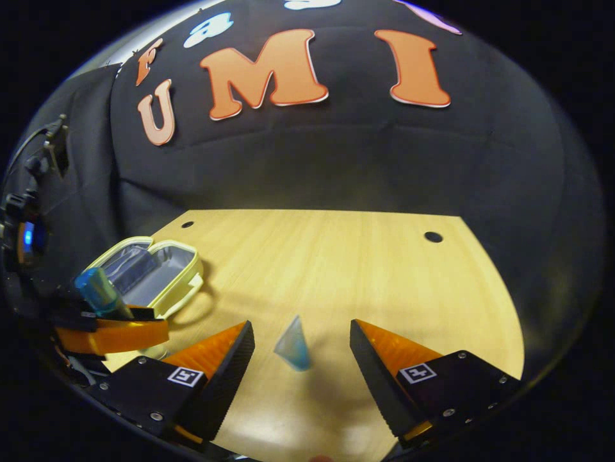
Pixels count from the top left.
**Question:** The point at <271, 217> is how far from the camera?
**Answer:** 676 millimeters

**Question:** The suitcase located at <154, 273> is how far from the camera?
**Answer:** 425 millimeters

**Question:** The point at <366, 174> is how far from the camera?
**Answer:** 547 millimeters

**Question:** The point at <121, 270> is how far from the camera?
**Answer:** 342 millimeters

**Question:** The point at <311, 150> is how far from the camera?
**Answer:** 537 millimeters

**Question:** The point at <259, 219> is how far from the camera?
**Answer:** 677 millimeters

